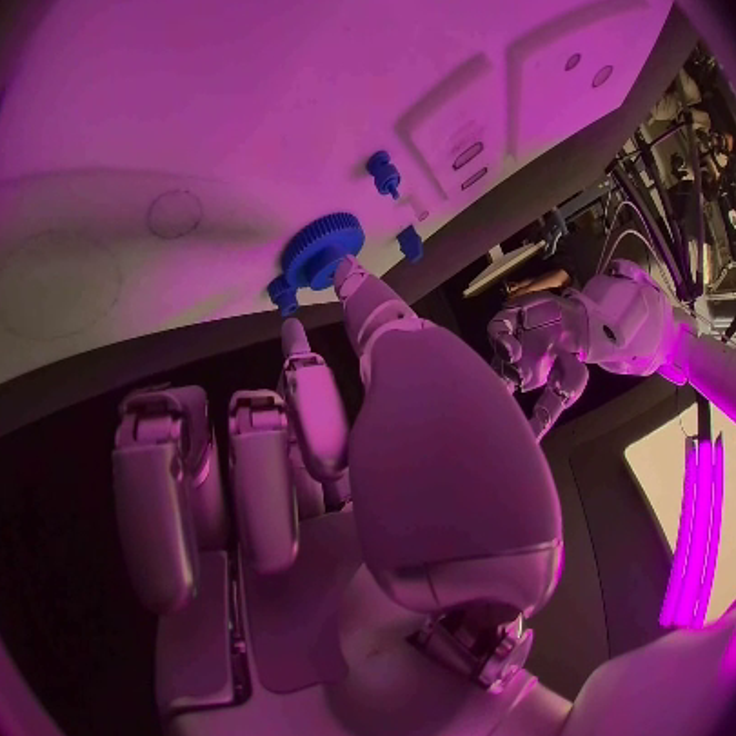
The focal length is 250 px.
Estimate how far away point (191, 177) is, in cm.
6.6
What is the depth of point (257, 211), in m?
0.105
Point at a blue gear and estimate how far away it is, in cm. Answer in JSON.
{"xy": [313, 257], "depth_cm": 15.0}
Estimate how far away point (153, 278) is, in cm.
9.4
